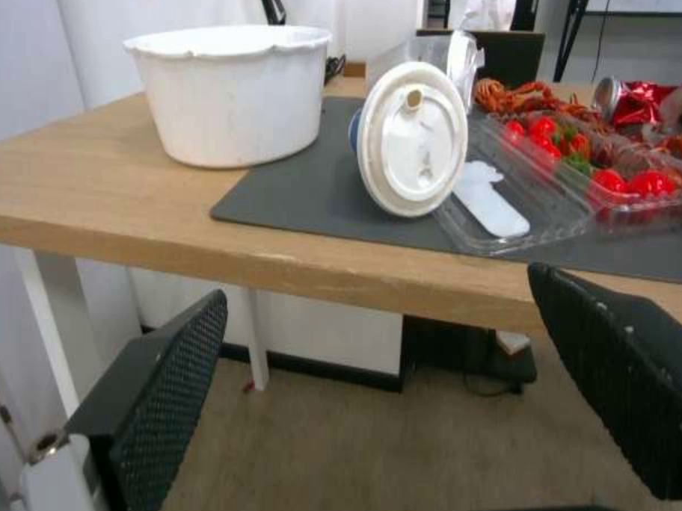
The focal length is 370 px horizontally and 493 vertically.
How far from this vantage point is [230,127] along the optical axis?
363mm

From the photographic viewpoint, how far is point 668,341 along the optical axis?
0.075m

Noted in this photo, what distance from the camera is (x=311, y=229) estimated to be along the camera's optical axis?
29.0 cm

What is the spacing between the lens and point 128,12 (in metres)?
0.901

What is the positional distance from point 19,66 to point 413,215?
101.5cm

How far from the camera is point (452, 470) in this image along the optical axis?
37.50 inches

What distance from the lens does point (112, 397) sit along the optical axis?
73 mm

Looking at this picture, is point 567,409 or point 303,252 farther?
point 567,409

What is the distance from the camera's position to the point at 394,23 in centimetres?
75.0

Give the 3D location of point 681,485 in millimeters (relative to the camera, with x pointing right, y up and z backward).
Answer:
(65, -33, -69)

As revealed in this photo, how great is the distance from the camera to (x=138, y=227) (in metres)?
0.303

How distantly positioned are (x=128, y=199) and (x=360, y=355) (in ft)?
2.836

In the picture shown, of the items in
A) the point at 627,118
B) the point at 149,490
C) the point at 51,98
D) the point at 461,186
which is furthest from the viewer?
the point at 51,98

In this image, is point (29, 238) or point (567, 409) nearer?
point (29, 238)

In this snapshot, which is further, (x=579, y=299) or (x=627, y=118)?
(x=627, y=118)

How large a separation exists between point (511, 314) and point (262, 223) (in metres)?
0.193

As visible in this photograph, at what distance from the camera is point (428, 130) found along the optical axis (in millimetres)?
272

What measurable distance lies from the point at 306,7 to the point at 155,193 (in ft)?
1.945

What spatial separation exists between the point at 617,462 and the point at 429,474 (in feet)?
1.695

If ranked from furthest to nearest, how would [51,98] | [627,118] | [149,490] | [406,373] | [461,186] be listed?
[406,373], [51,98], [627,118], [461,186], [149,490]

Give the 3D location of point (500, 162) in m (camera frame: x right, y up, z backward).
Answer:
(0.155, 0.068, -0.351)

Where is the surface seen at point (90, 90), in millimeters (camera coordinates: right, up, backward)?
(-698, 346, -1011)

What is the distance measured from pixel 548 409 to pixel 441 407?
0.328 meters
